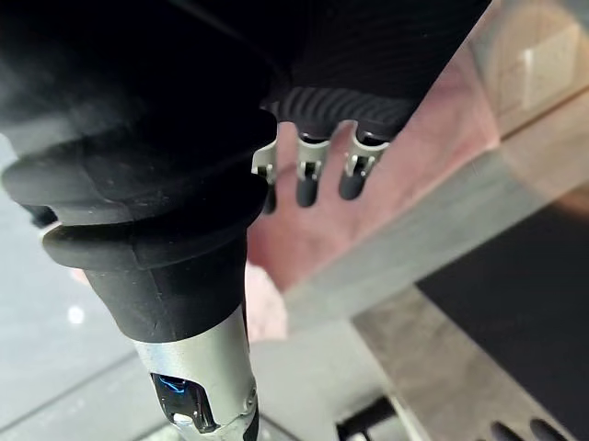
Which is the more distant of the spot at <181, 284> and the spot at <449, 293>?
Answer:
the spot at <449, 293>
Camera-to-spot at <466, 383> range in centimetres? No need to be exact.
Answer:
approx. 42 cm
Who's closer to the camera, the spot at <399, 306> or the spot at <433, 66>?
Answer:
the spot at <433, 66>
Range to the spot at <391, 353> in centimetres? No need to be exact.
Answer:
approx. 50 cm
Estimate the distance from the camera to the spot at <570, 308>. Use centimetres. No need to be exact.
Answer:
approx. 42 cm
